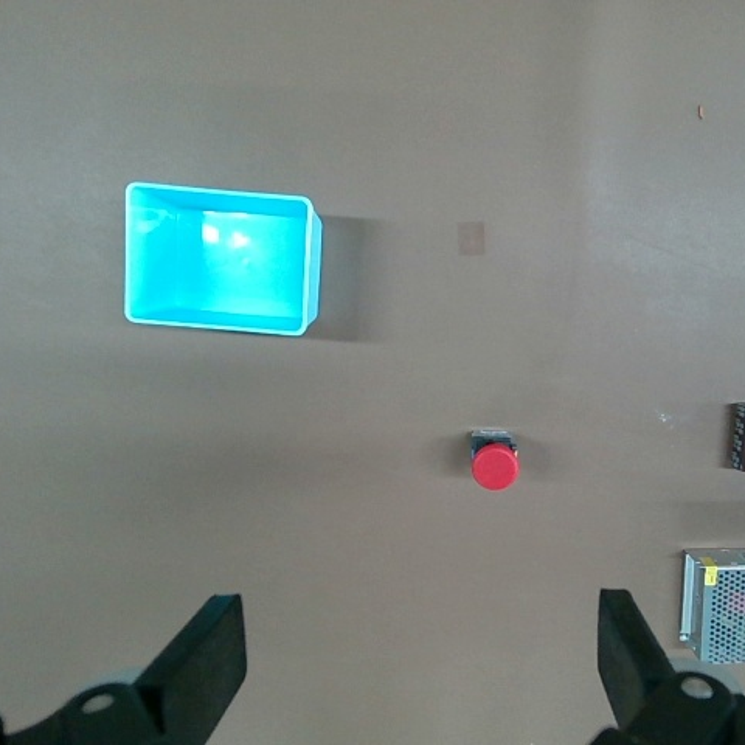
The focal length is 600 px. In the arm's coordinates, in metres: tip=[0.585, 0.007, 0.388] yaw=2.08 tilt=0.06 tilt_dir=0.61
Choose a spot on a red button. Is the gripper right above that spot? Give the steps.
Red button: pixel (494, 464)
Spot straight below the gripper: (449, 381)
Error right in the picture ~ 0.036 m
Error up in the picture ~ -0.058 m
Picture right, in the arm's axes = (cos(yaw), sin(yaw)) = (cos(2.08), sin(2.08)) = (-0.487, 0.873)
Picture up, in the arm's axes = (-sin(yaw), cos(yaw)) = (-0.873, -0.487)
Move = error right * picture right + error up * picture up = 0.036 * (-0.487, 0.873) + (-0.058) * (-0.873, -0.487) = (0.033, 0.060) m
Goal = tip + move = (0.585, 0.007) + (0.033, 0.060) = (0.618, 0.067) m
Distance to move = sqrt(0.033**2 + 0.060**2) = 0.068 m
Lined up (within 0.02 m)? 0.068 >= 0.02, so no
